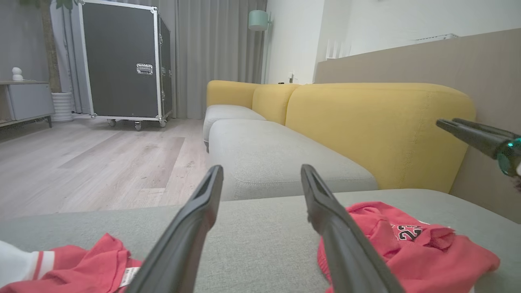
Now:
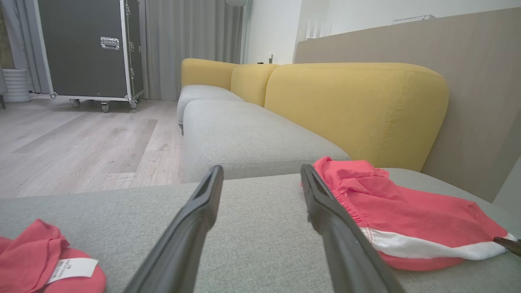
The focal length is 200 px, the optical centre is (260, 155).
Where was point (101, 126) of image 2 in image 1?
[134, 144]
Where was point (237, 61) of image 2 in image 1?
[259, 81]
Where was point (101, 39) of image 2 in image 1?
[137, 65]
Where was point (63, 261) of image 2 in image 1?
[129, 269]
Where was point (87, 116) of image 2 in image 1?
[122, 135]
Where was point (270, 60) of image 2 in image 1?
[290, 80]
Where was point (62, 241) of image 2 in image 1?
[127, 252]
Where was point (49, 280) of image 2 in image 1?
[120, 285]
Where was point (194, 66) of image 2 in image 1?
[219, 87]
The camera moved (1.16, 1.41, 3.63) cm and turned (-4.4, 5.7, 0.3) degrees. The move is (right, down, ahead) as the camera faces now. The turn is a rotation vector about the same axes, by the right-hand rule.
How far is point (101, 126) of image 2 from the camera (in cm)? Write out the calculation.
In image 1: (134, 144)
Lens distortion: small
Corrected for the turn = (134, 144) rotated by (4.4, -5.7, -0.3) degrees = (103, 128)
Disparity in x = 103 - 101 = 2 px, too small to triangulate
Estimated depth ≈ 164.3 cm
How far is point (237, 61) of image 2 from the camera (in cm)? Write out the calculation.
In image 1: (259, 81)
Lens distortion: small
Corrected for the turn = (259, 81) rotated by (4.4, -5.7, -0.3) degrees = (238, 63)
Disparity in y = 63 - 61 = 2 px, too small to triangulate
Estimated depth ≈ 337.8 cm
